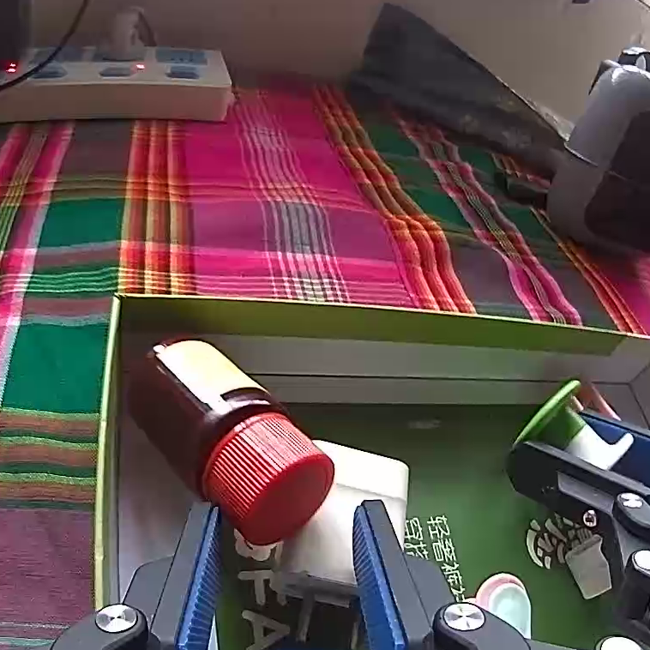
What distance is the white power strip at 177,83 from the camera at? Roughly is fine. About 276 mm
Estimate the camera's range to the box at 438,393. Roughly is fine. About 192 mm
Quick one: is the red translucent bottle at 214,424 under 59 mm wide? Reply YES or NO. YES
